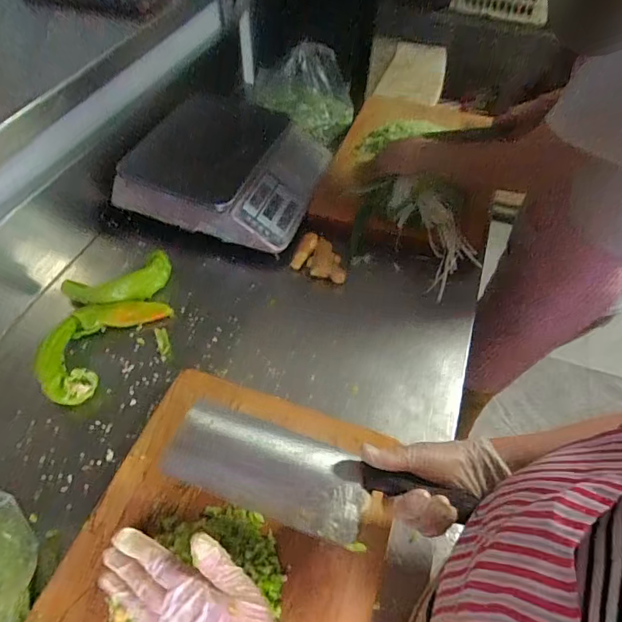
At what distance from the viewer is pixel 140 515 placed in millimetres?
528

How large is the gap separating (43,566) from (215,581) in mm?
308

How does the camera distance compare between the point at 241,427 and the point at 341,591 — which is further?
the point at 241,427

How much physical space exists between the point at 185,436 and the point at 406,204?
1.851 ft

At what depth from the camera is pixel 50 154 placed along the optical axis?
76.8cm

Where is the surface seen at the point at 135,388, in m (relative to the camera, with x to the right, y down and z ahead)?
(-0.265, 0.116, 0.659)

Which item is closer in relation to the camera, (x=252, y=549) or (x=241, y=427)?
(x=252, y=549)

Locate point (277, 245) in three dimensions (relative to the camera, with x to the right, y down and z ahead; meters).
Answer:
(-0.062, -0.120, 0.808)

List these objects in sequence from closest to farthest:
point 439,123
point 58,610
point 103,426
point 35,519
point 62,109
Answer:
point 58,610, point 35,519, point 103,426, point 62,109, point 439,123

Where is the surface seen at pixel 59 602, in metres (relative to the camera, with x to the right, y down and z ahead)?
(-0.274, 0.317, 0.474)

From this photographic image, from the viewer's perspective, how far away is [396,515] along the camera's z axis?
1.385 feet

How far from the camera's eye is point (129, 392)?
0.66 meters

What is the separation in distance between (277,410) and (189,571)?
0.814 feet

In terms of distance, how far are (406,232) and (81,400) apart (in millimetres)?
607

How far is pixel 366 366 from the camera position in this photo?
2.268 feet

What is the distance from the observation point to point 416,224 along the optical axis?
32.17 inches

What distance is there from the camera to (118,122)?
2.549ft

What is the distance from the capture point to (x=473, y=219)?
0.81 metres

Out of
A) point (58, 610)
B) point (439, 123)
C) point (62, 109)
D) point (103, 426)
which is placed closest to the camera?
point (58, 610)

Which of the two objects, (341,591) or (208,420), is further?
(208,420)

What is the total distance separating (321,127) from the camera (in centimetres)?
105.3

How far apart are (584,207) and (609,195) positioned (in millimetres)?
37

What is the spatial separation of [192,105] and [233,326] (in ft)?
1.31
